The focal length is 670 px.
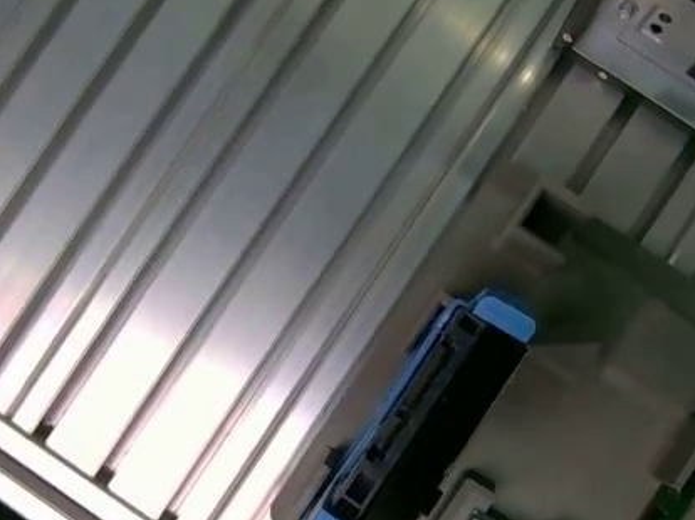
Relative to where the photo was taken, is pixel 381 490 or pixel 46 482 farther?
pixel 46 482

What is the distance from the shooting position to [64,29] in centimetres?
36.6

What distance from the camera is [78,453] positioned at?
0.341 metres

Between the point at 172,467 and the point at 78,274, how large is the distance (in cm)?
11.2

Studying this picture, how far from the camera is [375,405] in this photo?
326 mm

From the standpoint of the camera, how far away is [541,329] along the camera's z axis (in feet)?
1.075

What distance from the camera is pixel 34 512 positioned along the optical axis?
337 millimetres

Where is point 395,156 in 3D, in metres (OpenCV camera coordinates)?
(0.025, -0.053, 0.348)

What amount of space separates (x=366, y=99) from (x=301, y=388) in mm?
153

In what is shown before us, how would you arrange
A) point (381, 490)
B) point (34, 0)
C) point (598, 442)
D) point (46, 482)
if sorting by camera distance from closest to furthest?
1. point (381, 490)
2. point (598, 442)
3. point (46, 482)
4. point (34, 0)

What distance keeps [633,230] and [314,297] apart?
0.550 ft

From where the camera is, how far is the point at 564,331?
0.327m

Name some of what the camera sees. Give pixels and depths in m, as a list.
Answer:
- disk (418, 425): 0.180 m

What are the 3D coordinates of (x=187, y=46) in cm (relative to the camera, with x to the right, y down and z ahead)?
(-8.4, -11.2, 36.1)

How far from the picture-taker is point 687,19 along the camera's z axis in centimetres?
29.1

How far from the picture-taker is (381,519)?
0.177 metres

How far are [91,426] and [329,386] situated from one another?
0.411 ft

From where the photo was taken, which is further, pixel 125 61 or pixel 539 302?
pixel 125 61
